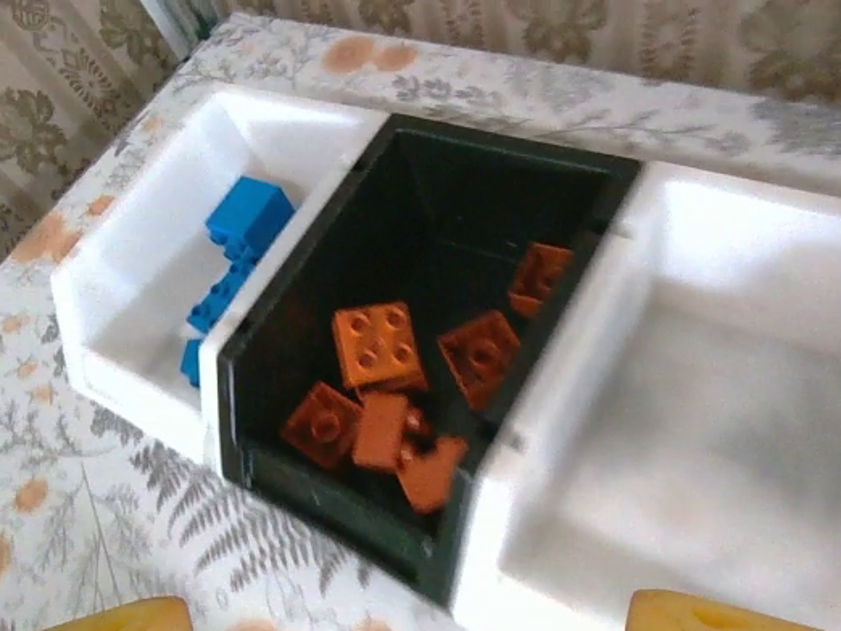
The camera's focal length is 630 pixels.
[request] For a robot that picked up the black bin at (350, 515), which way would it carry it to reach the empty white bin at (720, 403), left or right in the frame?
[reply] right
[request] In the image, should the empty white bin at (720, 403) move up or down to reach the black bin at (350, 515)?
[reply] down
[request] Would the fingertips end up short of the empty white bin at (720, 403) if the gripper moved forward exactly 41cm? Write 1 for yes and 0 for no.
[reply] 0
